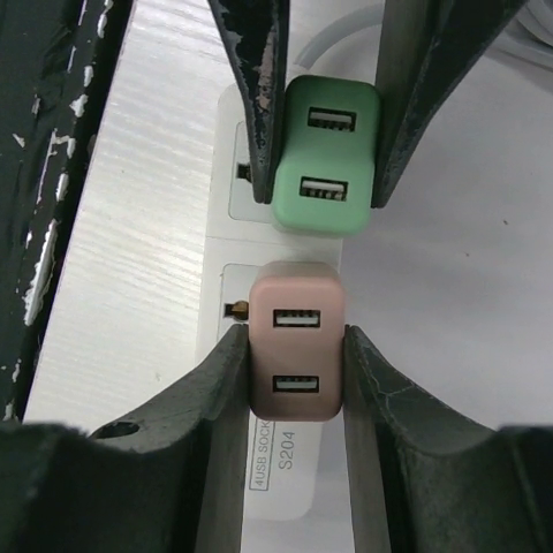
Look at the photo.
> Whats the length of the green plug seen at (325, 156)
4.0 centimetres
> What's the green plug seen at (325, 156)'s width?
2.4 centimetres
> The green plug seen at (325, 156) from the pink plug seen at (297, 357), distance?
5.3 centimetres
